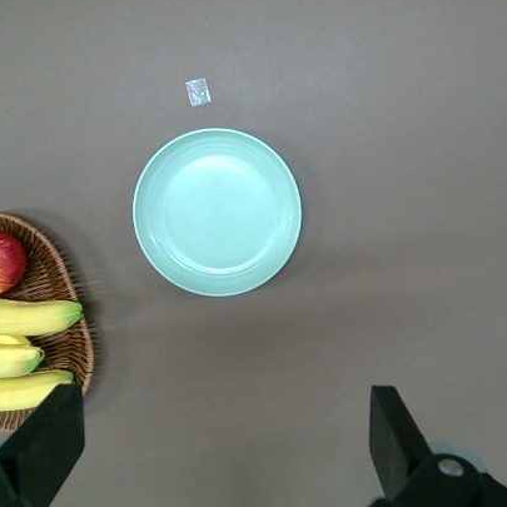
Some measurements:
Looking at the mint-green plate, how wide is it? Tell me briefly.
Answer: roughly 19.6 cm
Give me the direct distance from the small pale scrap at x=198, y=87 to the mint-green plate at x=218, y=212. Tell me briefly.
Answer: Just about 15.0 cm.
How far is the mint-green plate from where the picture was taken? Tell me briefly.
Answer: 58.5 cm.
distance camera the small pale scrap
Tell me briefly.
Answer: The small pale scrap sits about 57.4 cm away.
